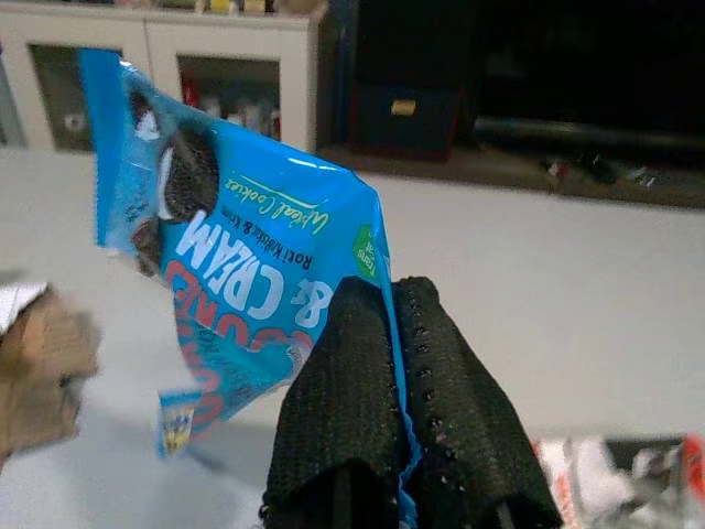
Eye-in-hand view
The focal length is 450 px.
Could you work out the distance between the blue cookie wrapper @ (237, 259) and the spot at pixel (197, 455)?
95 mm
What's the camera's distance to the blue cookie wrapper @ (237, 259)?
143 mm
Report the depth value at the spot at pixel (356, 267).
112 mm
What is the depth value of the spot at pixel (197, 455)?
184 mm
